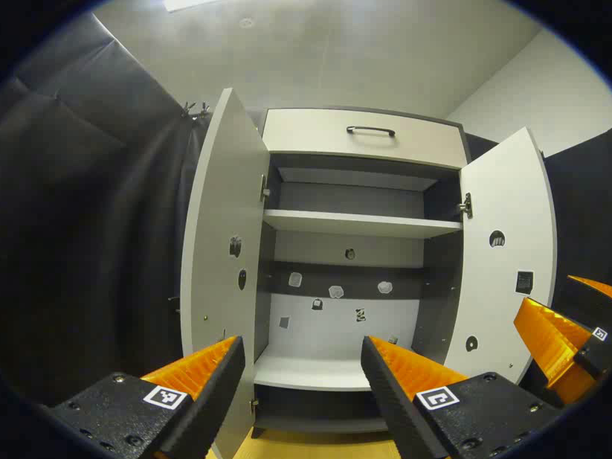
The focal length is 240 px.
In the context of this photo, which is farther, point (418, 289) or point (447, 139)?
point (418, 289)

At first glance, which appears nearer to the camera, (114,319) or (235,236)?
(235,236)

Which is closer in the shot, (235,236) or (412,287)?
(235,236)

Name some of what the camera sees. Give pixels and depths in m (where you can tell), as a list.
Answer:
- dark bar handle [370,130]: 0.493 m
- yellowish wooden floor [290,457]

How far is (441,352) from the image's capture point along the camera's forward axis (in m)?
0.462

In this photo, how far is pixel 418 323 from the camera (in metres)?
0.652

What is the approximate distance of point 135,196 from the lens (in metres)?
0.684

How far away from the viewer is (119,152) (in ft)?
1.928

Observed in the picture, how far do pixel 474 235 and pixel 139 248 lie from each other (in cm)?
99.4

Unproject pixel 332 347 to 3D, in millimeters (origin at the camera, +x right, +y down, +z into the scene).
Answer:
(89, 438, 692)

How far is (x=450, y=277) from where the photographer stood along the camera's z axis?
519mm

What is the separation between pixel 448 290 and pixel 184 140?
44.15 inches

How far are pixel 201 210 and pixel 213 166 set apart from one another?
0.217ft

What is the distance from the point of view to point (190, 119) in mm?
896

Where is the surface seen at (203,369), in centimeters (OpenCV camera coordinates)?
(-5.3, 8.2, 9.5)

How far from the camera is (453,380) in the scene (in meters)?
0.072

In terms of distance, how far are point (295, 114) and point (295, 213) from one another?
0.890 ft

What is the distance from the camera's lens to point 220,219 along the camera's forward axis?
0.303 metres
